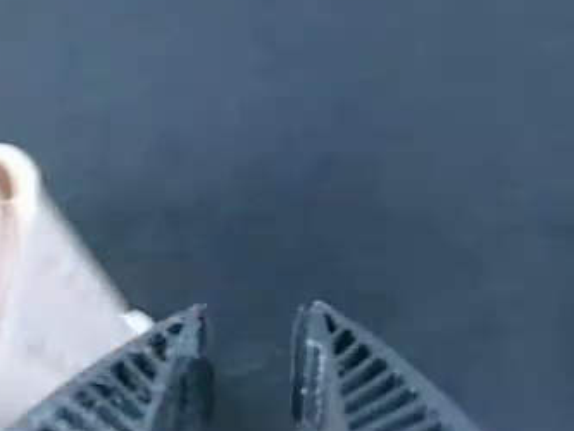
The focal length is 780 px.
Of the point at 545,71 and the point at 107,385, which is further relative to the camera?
the point at 545,71

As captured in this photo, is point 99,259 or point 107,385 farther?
point 99,259

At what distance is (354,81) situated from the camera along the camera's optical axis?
1.259 ft

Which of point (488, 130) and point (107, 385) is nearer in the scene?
point (107, 385)

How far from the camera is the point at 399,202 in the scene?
358 millimetres

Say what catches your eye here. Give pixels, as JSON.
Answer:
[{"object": "basket", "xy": [54, 293]}]

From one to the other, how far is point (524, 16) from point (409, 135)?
0.086m

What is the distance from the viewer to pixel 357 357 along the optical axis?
116mm

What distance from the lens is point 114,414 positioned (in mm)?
102

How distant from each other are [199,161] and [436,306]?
131 millimetres

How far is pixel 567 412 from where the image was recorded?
31.8cm

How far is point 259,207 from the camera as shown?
365 millimetres

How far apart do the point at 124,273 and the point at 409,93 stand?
160 millimetres

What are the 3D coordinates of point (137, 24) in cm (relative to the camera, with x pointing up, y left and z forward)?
(10.1, 8.0, 41.2)

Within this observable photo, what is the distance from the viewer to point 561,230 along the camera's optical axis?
34.5 cm

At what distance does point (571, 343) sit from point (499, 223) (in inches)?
2.31

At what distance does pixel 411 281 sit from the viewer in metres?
0.344

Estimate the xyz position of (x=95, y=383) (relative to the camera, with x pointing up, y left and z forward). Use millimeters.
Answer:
(-23, 26, 108)
